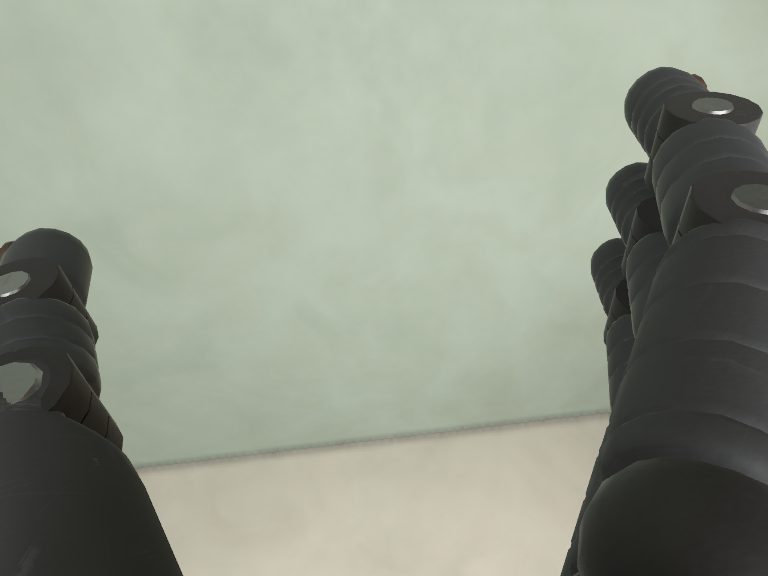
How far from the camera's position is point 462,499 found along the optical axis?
1874 millimetres

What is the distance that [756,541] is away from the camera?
3.8cm

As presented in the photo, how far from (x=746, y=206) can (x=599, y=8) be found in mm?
1289

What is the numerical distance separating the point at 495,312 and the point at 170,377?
110.2 centimetres

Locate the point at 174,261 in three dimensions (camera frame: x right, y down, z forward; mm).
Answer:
(-585, -74, 1469)

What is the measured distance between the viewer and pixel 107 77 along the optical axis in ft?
3.761

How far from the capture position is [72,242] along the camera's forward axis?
0.128 metres

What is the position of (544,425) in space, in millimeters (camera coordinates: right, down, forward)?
(633, 543, 2076)

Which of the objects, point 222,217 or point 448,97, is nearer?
point 448,97

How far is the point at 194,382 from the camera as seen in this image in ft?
5.884

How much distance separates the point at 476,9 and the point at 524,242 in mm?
649

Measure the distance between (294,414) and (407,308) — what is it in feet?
2.113

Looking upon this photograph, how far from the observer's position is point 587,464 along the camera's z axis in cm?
193.5

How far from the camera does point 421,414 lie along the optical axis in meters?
2.010

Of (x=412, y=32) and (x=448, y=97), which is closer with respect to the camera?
(x=412, y=32)

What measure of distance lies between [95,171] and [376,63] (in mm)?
728

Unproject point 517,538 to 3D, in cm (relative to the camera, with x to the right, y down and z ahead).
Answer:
(44.5, 83.6, 175.5)

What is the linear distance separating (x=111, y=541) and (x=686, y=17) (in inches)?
56.94

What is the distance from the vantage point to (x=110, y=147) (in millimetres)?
1247

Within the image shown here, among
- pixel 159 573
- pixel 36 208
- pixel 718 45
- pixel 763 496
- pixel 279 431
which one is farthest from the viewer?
pixel 279 431

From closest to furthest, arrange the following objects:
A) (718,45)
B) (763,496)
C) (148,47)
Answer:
(763,496) < (148,47) < (718,45)

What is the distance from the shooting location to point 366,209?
1411mm

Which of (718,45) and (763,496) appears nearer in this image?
(763,496)
